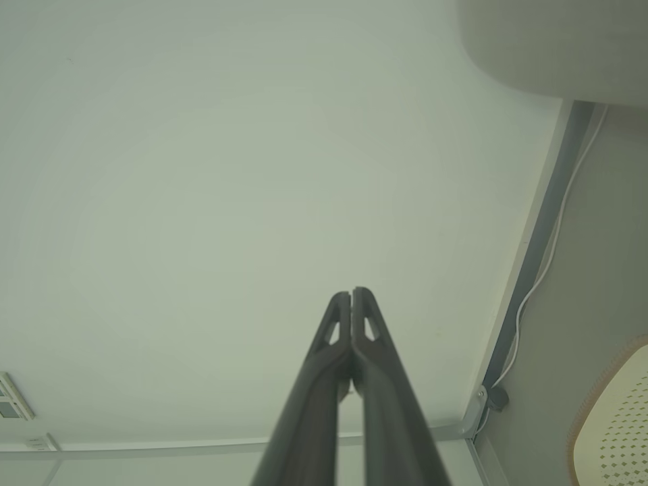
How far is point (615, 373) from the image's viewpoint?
37.0cm

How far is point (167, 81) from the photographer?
1.890 feet

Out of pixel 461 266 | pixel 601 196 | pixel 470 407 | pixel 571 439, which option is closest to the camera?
pixel 571 439

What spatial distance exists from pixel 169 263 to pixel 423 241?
1.773 feet

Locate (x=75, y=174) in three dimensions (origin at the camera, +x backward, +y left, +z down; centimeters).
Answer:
(-63.4, 44.8, -12.3)

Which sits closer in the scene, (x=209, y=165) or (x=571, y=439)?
(x=571, y=439)

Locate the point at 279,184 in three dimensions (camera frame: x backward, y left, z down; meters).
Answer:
(-0.654, 0.086, -0.111)

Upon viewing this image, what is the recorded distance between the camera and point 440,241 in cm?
71.9

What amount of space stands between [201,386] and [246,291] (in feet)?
1.060

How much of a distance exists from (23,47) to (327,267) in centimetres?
62.2

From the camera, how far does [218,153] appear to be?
0.628m

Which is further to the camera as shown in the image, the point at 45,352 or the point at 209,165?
the point at 45,352

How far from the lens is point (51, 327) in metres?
0.774

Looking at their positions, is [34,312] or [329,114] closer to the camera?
[329,114]

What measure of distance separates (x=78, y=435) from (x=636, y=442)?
1.283 metres

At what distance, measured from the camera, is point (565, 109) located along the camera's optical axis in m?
0.611

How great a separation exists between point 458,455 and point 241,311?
0.758 metres

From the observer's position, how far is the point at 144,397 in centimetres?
87.4

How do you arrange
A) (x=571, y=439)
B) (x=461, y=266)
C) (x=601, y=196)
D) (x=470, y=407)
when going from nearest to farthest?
(x=571, y=439) → (x=601, y=196) → (x=461, y=266) → (x=470, y=407)

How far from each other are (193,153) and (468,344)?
0.786 meters

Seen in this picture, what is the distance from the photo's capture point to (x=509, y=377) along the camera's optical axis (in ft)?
2.782

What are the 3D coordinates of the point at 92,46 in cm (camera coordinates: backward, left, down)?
(-55.0, 36.0, -30.5)

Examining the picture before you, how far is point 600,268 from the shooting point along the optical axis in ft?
1.880
